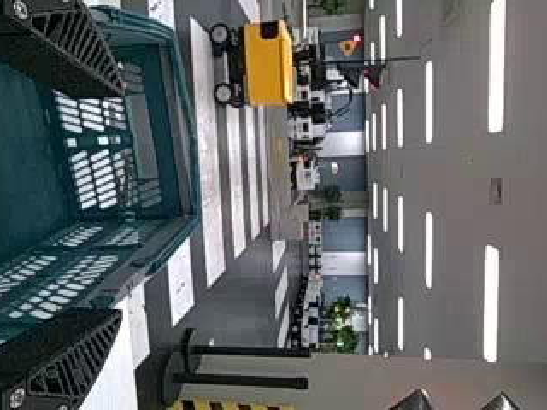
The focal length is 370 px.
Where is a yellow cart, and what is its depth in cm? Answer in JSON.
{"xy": [255, 45], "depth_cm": 333.3}
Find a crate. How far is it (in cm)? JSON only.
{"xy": [76, 193], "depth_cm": 41.3}
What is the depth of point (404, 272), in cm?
805.3
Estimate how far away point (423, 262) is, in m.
6.468
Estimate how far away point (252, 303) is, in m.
4.897
